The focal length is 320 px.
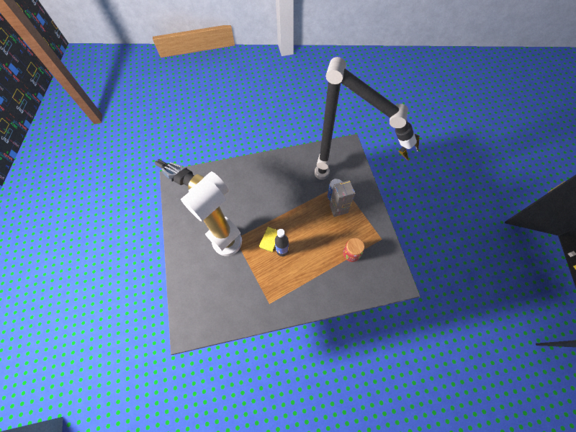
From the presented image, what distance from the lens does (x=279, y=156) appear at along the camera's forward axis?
1.726m

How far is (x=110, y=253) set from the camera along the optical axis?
232.7cm

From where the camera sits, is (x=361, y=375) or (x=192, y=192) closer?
(x=192, y=192)

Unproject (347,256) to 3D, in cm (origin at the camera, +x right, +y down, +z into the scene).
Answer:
(26.7, 18.3, 143.6)

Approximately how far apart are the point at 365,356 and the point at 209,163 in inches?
59.50

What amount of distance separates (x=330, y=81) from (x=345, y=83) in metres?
0.050

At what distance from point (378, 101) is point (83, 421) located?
2.357 meters

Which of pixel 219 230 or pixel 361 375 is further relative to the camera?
pixel 361 375

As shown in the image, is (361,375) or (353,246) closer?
(353,246)

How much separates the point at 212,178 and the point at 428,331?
1.714 metres

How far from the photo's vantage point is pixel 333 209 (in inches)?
60.51

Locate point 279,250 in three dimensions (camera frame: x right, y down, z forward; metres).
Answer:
(-0.037, 0.151, 1.411)

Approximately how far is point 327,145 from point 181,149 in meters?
1.690

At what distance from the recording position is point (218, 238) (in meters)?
1.365

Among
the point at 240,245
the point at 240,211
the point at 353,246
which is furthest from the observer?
the point at 240,211

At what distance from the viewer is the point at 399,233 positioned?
92.59 inches

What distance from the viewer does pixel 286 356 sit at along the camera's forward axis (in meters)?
2.021

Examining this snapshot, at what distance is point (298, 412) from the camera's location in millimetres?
1892

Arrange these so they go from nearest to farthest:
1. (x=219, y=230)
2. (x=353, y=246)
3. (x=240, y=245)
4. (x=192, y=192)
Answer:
(x=192, y=192) < (x=219, y=230) < (x=353, y=246) < (x=240, y=245)

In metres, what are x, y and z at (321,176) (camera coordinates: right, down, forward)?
(0.171, -0.204, 1.631)

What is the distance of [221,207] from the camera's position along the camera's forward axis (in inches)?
63.21

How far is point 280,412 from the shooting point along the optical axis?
74.54 inches

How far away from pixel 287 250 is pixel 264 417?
1131 mm
